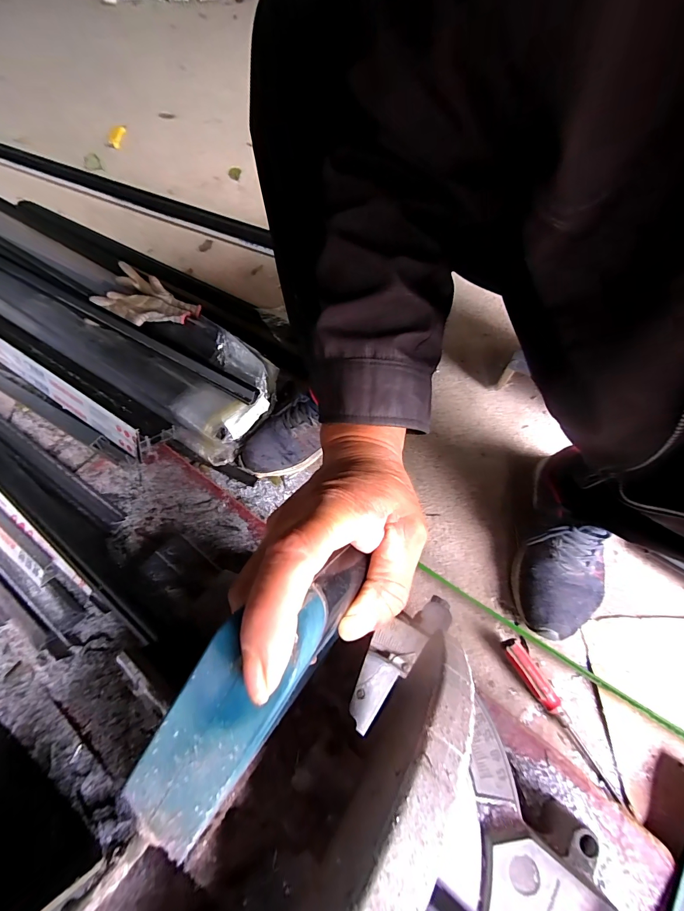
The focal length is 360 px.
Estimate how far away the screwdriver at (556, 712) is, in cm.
44.0
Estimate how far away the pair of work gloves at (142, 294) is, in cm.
77.2
